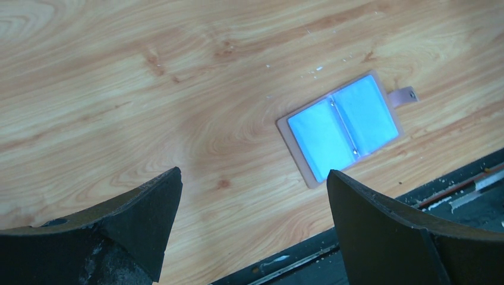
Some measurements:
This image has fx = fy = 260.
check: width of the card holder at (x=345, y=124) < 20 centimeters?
Yes.
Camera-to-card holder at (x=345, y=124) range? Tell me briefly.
Estimated at 34.5 centimeters.
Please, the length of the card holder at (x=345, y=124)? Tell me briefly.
Around 17.7 centimeters long.
